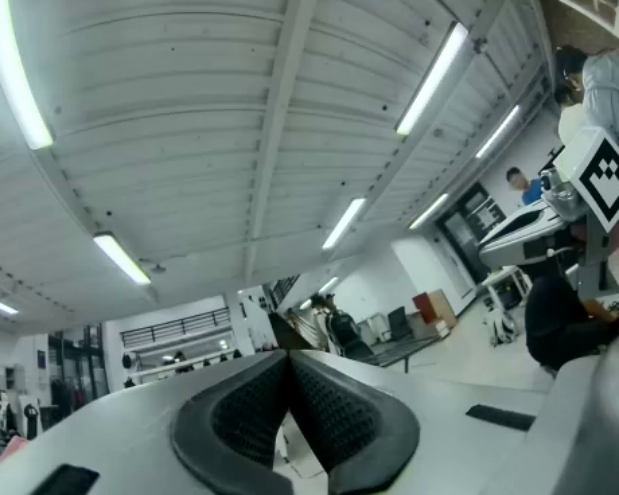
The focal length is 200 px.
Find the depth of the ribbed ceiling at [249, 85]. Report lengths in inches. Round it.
52 inches
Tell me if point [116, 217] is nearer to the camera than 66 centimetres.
Nope
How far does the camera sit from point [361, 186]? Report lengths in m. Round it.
3.19 metres
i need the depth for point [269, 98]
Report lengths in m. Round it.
1.43 metres
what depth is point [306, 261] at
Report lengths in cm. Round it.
493 centimetres
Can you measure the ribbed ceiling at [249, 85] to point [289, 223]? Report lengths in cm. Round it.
216 centimetres
